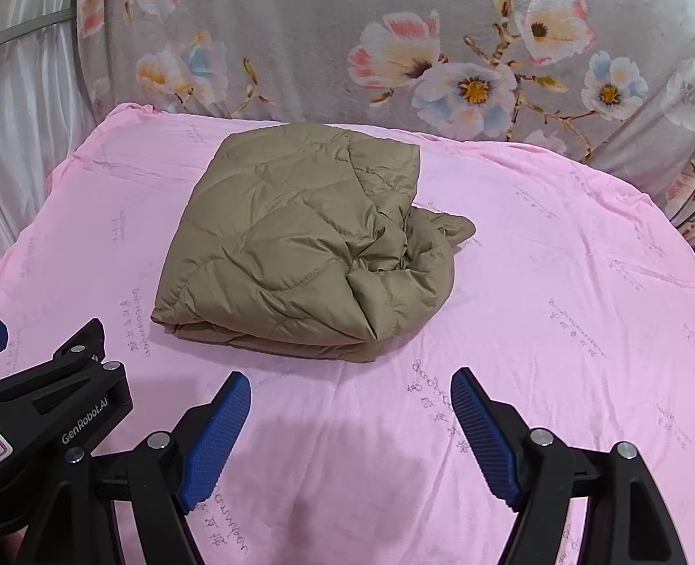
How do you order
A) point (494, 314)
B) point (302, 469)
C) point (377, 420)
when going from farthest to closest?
point (494, 314), point (377, 420), point (302, 469)

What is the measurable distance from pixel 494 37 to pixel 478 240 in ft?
1.292

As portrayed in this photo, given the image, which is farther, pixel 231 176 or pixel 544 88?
pixel 544 88

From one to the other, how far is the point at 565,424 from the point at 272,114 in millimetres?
769

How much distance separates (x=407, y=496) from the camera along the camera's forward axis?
0.736ft

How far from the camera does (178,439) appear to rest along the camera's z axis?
0.075 m

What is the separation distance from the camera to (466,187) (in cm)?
53.1

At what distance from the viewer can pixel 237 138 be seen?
1.362 feet

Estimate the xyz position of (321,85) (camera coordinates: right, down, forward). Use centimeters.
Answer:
(-5.4, -40.7, 58.7)

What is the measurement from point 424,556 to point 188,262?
1.067 feet

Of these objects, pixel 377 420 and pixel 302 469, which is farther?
pixel 377 420

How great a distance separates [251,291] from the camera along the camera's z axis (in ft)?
0.818

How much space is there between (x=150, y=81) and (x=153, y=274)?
1.919ft

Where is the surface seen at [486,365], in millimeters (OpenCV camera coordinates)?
(146, 87, 312)

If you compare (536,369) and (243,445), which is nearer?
(243,445)

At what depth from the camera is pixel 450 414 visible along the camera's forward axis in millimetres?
275

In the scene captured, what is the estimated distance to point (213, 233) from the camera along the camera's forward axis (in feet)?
0.936

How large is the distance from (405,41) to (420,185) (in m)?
0.291

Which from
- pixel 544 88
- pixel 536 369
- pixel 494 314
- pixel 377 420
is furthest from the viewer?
pixel 544 88

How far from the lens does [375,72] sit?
54.7cm

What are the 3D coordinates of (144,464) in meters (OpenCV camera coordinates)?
(-0.051, 0.045, 0.061)

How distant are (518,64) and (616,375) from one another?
0.558 m

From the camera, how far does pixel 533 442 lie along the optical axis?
6.8 cm
